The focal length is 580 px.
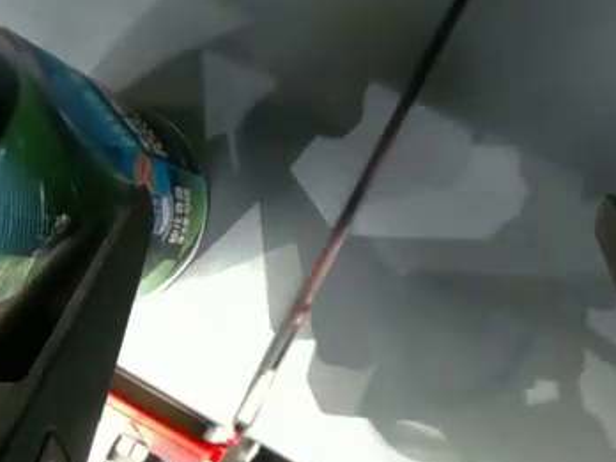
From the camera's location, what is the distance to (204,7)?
0.205 metres

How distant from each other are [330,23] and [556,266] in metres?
0.112

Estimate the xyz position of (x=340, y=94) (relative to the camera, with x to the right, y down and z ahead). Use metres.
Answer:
(0.011, -0.047, 0.198)

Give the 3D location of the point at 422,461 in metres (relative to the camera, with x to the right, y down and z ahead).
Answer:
(0.036, 0.072, 0.181)

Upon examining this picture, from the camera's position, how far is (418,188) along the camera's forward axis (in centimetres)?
19.1

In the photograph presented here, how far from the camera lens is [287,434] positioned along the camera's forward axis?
0.188m

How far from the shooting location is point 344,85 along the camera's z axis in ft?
0.650

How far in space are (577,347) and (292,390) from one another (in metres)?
0.092

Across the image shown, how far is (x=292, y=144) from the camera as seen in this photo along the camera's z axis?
198 millimetres

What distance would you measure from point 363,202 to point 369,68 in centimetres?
4.7

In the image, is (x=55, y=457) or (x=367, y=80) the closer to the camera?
(x=55, y=457)

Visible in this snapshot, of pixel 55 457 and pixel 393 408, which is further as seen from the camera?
pixel 393 408

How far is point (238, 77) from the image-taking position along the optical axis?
0.202 m

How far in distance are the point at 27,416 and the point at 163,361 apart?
127 millimetres

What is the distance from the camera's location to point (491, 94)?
19.2 centimetres

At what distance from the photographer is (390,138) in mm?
194

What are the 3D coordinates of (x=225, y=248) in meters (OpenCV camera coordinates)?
(-0.028, 0.006, 0.198)

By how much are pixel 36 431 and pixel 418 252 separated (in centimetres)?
13.5

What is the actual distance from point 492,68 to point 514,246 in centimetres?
6.1

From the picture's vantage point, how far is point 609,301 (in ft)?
0.584
